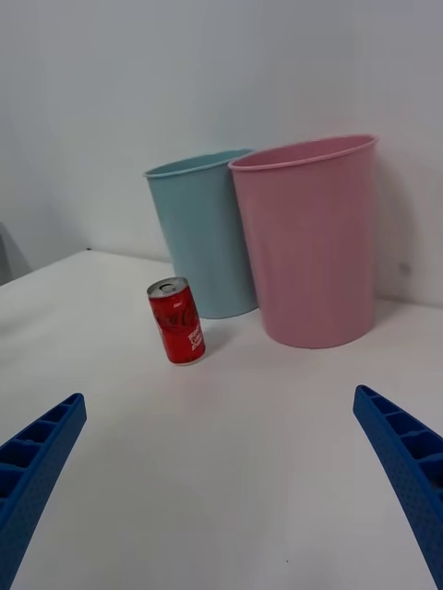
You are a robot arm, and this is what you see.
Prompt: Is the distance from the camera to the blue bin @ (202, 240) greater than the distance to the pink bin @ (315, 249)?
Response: yes

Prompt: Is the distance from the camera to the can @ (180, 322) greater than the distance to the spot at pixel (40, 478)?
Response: yes

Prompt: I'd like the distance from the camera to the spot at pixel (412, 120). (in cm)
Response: about 39.4 centimeters

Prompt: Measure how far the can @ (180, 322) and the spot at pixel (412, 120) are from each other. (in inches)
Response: about 13.6 inches

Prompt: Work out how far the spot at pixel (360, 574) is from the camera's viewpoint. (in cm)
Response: about 22.9 centimeters

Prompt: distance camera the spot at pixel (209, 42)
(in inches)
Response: about 20.0 inches

